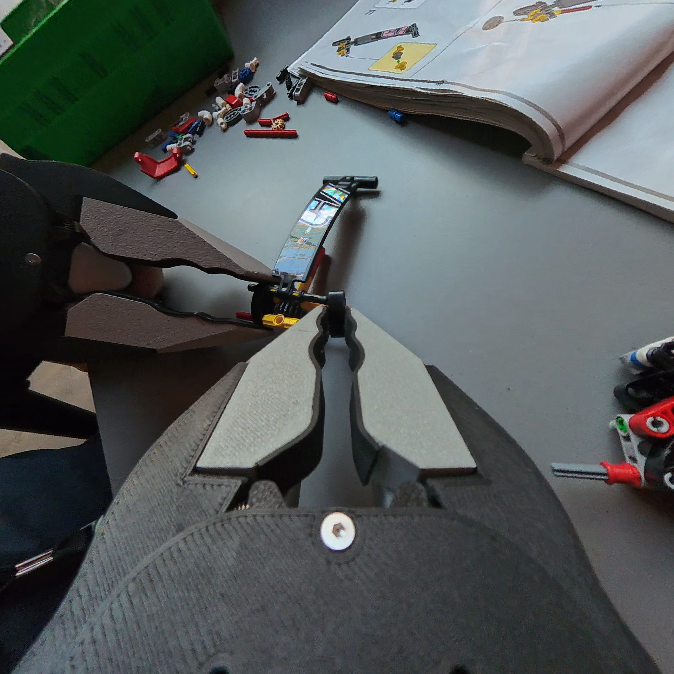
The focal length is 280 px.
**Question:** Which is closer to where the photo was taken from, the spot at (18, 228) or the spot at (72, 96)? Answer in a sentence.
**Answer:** Weighing the spot at (18, 228) against the spot at (72, 96) for camera distance, the nearer is the spot at (18, 228).

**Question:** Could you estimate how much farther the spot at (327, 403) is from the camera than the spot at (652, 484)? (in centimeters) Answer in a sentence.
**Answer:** From the viewpoint, the spot at (327, 403) is farther than the spot at (652, 484) by approximately 6.9 cm.

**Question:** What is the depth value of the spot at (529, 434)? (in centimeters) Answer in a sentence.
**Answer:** The spot at (529, 434) appears at a camera distance of 12.1 cm.

